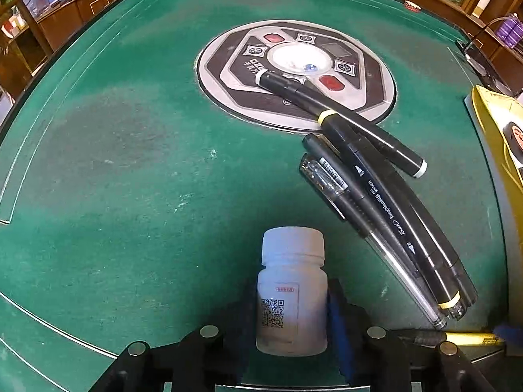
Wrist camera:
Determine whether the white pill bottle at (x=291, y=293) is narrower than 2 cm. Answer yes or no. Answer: no
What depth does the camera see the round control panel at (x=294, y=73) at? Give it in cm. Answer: 18.7 cm
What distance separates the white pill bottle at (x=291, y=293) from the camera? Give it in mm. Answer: 97 mm
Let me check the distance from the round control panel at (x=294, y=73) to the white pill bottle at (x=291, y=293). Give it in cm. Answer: 18.3 cm
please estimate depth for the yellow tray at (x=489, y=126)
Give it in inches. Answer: 7.0 in
